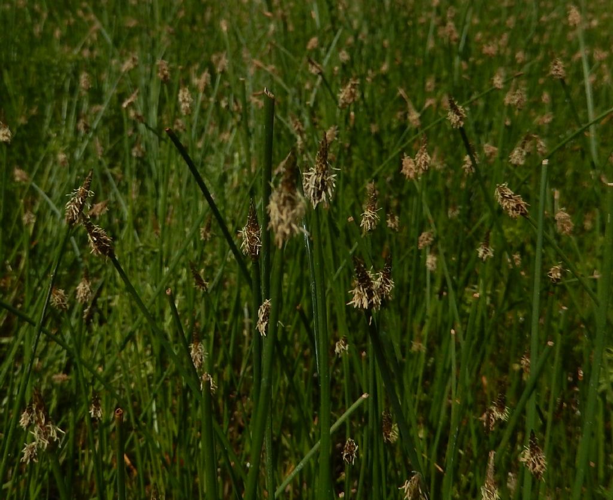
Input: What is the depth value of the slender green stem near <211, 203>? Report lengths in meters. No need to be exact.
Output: 0.21 meters
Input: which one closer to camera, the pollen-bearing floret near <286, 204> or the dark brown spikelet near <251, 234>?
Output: the pollen-bearing floret
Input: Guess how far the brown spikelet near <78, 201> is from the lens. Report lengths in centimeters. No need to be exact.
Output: 21 centimeters
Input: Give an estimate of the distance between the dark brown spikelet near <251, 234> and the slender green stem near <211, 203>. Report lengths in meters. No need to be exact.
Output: 0.02 meters
